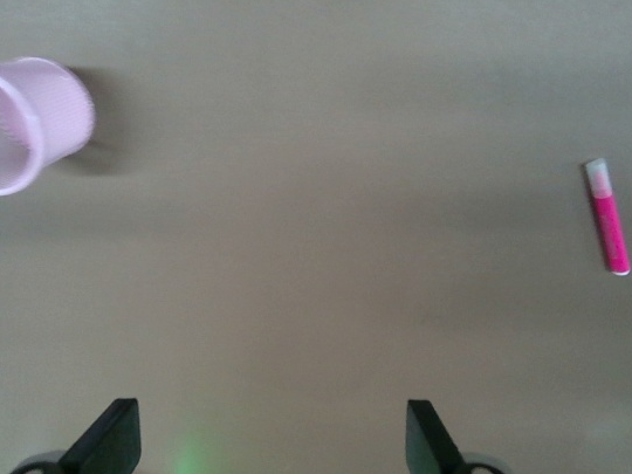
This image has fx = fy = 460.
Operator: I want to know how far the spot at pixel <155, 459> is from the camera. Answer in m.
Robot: About 0.565 meters.
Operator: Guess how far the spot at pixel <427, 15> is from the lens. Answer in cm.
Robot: About 36.9 centimeters.
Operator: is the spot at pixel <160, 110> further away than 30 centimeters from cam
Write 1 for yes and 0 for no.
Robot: 1
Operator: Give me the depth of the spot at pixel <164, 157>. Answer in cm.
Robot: About 40.4 centimeters.
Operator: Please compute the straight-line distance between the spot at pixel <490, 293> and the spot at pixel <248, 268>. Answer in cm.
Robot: About 25.5 centimeters.
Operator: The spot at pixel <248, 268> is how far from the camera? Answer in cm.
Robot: About 45.5 centimeters.
